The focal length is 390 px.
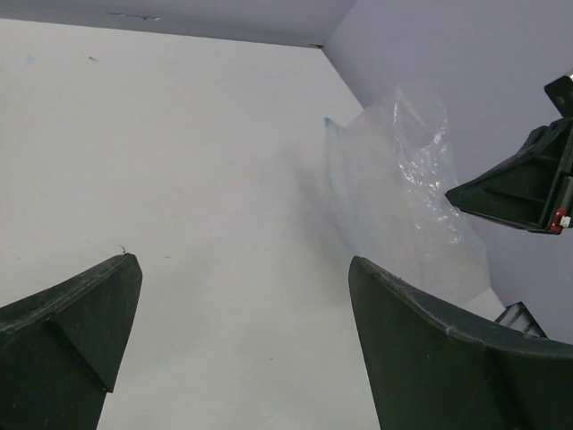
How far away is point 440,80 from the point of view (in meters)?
0.809

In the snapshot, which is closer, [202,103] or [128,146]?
[128,146]

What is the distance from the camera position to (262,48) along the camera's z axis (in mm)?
808

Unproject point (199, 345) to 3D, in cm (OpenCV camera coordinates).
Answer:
(-9.5, 14.1, 41.1)

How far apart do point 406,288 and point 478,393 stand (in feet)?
0.156

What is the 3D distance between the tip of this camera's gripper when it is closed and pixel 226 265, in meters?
0.344

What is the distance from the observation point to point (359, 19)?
90.1 centimetres

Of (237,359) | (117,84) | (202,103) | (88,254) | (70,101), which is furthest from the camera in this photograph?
(202,103)

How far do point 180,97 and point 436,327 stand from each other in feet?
1.941

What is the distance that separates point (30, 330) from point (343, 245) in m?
0.565

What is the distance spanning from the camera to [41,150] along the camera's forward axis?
42.5 centimetres

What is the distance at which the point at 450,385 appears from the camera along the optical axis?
7.2 centimetres

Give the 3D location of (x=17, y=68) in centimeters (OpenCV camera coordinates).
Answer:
(-34.2, -18.7, 46.5)

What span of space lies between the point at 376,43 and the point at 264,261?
616 millimetres

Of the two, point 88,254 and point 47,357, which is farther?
point 88,254

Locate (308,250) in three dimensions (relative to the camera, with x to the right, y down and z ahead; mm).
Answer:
(31, 52, 574)

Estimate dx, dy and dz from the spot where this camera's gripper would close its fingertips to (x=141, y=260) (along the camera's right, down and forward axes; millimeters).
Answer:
(-147, 33, 276)

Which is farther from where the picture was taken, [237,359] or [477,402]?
[237,359]

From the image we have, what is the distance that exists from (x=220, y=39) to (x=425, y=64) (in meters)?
0.421

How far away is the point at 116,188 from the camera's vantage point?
454 mm

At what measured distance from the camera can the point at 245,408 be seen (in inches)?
15.92

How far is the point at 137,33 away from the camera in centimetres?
62.4

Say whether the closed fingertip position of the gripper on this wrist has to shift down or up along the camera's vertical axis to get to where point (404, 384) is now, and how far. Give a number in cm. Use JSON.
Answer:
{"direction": "down", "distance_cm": 2.2}

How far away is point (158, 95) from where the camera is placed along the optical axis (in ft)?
1.885

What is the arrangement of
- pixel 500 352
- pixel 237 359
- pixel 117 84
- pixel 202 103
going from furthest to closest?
pixel 202 103 → pixel 117 84 → pixel 237 359 → pixel 500 352

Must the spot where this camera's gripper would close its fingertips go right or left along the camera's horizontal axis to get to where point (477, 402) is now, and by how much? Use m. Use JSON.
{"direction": "right", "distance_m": 0.047}

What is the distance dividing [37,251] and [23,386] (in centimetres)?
35.6
